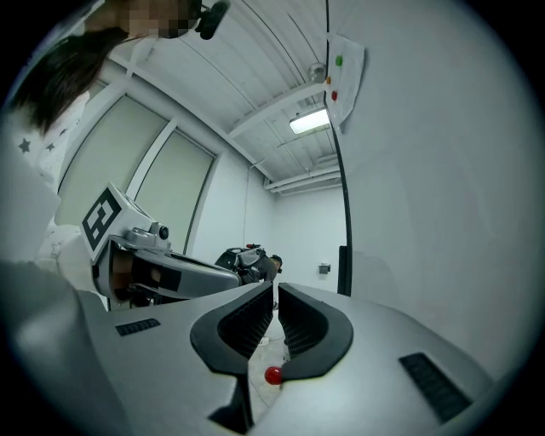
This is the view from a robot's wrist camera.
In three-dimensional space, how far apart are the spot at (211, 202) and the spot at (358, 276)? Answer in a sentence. The Euclidean distance from the spot at (211, 202) to the spot at (358, 276) measures 1.71 m.
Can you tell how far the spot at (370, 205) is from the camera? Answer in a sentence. The estimated depth of the spot at (370, 205) from the camera is 0.16 m.
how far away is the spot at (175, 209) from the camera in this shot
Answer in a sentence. The scene depth at the spot at (175, 209) is 1.35 m.
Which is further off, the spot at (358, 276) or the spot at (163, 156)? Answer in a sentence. Of the two, the spot at (358, 276) and the spot at (163, 156), the farther is the spot at (163, 156).
